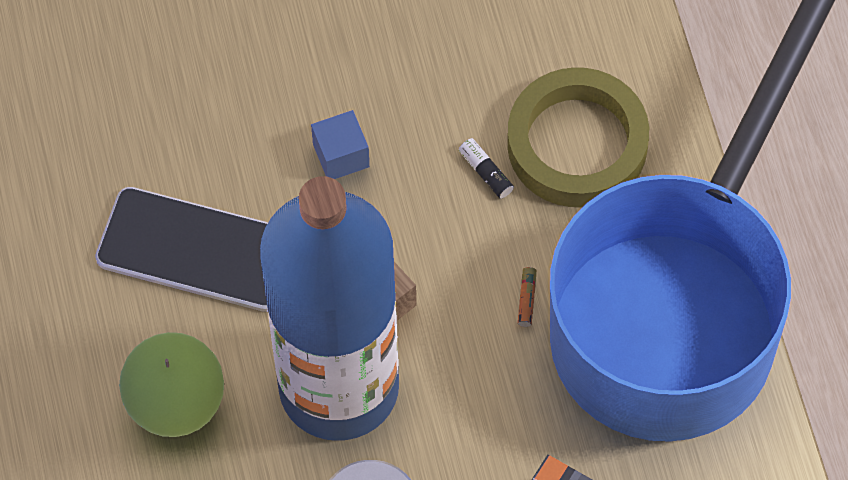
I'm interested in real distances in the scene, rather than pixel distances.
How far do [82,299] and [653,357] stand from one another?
42.2 centimetres

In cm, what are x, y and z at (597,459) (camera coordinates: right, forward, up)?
(12.5, 223.5, -15.8)

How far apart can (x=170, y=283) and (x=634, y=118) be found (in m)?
0.37

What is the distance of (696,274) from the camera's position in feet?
7.52

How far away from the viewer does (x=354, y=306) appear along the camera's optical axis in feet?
6.68

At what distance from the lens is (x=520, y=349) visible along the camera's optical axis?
2272 mm

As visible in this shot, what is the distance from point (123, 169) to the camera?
233.7 cm

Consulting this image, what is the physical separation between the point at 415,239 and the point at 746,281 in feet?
0.81

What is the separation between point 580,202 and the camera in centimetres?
231.2

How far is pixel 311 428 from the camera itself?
87.90 inches

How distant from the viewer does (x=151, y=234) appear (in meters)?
2.31

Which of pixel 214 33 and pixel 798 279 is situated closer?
pixel 214 33

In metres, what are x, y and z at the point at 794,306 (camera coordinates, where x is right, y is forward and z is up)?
(0.365, 3.061, -0.065)

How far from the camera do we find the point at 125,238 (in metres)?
2.30

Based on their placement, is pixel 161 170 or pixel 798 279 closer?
pixel 161 170

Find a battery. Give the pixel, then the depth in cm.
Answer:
(486, 168), 231.9 cm

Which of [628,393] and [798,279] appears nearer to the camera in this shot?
[628,393]

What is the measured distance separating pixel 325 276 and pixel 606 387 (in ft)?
0.87

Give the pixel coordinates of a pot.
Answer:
[678, 283]
